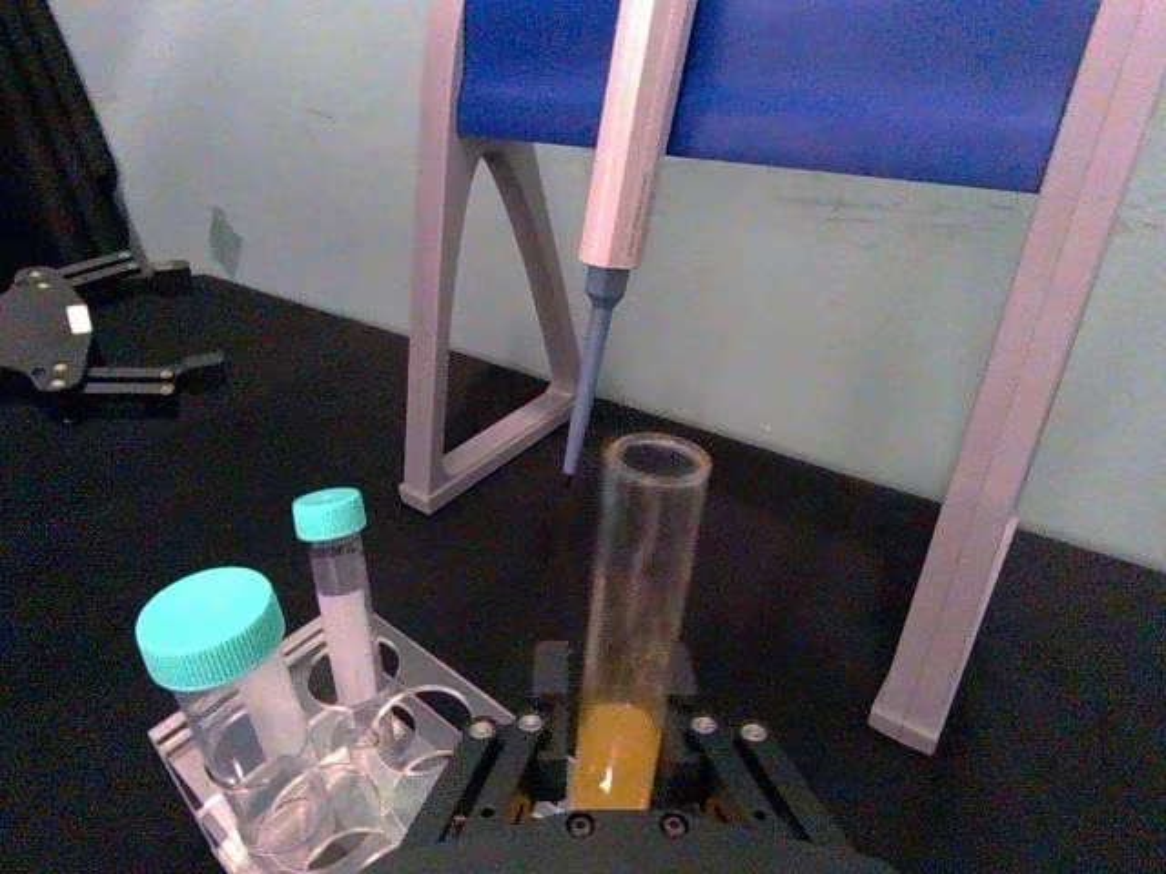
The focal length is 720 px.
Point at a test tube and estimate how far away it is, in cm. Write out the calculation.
Pixel: (330, 519)
Edge pixels: (322, 489), (373, 696)
Apparent size = √((373 − 322)² + (696 − 489)²) = 213 px
True size ≈ 7.0 cm
Depth = focal length × true size / apparent size = 720 × 7.0 / 213 = 23.7 cm
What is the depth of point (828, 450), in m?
0.451
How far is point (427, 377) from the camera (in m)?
0.394
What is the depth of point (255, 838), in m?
0.209
